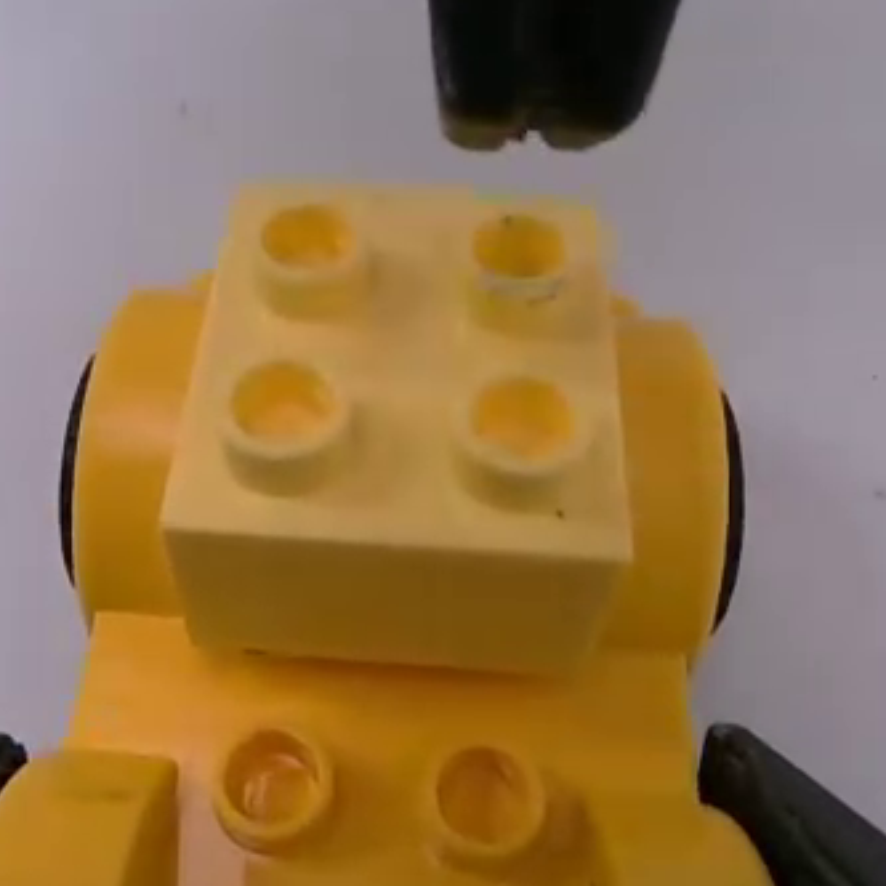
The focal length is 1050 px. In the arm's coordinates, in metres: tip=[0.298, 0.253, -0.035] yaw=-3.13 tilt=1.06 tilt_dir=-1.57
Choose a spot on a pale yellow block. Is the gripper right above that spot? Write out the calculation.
Pale yellow block: at (395, 584)
Spot straight below the gripper: (356, 791)
Error right in the image ~ 0.003 m
Error up in the image ~ 0.008 m
Image right, in the arm's axes = (cos(yaw), sin(yaw)) = (cos(-3.13), sin(-3.13)) = (-1.000, -0.012)
Image up, in the arm's axes = (-sin(yaw), cos(yaw)) = (0.012, -1.000)
Move = error right * image right + error up * image up = 0.003 * (-1.000, -0.012) + 0.008 * (0.012, -1.000) = (-0.003, -0.008) m
Goal = tip + move = (0.298, 0.253) + (-0.003, -0.008) = (0.295, 0.245) m
Distance to move = sqrt((-0.003)**2 + (-0.008)**2) = 0.009 m
Lined up (within 0.02 m)? 0.009 < 0.02, so yes
